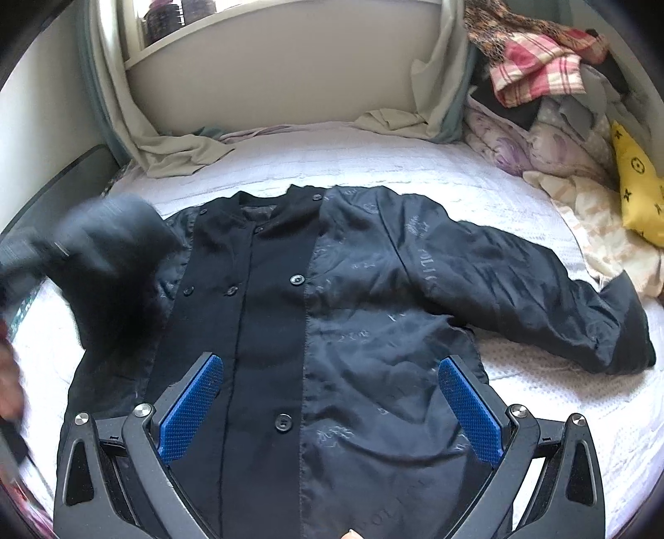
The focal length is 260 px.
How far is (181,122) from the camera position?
2.345 feet

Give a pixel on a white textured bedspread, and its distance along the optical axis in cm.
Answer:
(373,166), 49.7 cm

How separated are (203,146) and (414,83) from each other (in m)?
0.706

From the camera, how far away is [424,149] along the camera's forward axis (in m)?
0.550

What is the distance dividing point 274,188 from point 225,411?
417mm

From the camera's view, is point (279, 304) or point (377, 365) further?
point (279, 304)

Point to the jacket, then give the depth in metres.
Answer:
(352, 331), 0.226 metres

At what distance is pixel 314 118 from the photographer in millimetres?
749

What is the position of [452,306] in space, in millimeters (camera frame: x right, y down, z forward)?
(112, 21, 211)

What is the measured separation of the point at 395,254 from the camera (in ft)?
0.857

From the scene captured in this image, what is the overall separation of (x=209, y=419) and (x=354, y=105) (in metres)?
0.913

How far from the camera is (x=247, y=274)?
0.980 ft

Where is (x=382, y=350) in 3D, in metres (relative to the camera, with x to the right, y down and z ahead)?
(0.043, 0.055, 0.200)

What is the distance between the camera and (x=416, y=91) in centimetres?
60.7

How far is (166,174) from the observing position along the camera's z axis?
64.9 cm

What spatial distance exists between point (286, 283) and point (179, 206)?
1.346 feet

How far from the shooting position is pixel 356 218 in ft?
1.025

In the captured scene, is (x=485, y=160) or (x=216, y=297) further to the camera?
(x=485, y=160)

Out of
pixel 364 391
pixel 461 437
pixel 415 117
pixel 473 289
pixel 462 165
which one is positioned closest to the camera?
pixel 461 437
